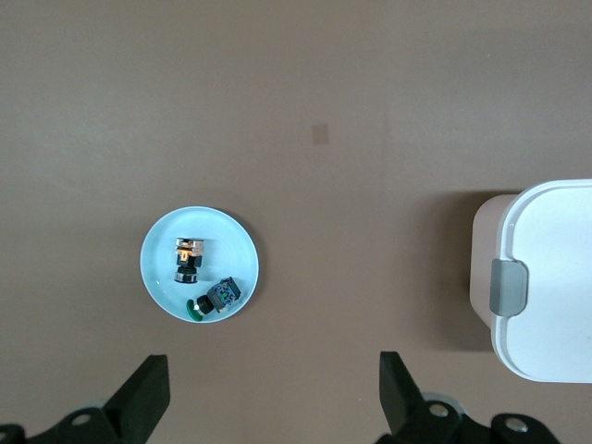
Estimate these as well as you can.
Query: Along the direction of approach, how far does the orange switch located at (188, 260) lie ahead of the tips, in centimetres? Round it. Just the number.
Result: 36
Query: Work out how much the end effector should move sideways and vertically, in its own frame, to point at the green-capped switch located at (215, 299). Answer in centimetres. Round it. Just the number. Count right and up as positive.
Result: (-12, -8)
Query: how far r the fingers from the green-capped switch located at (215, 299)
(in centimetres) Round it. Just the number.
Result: 40
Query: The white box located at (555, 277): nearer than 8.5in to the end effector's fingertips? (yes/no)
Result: no
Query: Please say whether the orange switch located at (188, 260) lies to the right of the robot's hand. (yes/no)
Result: no
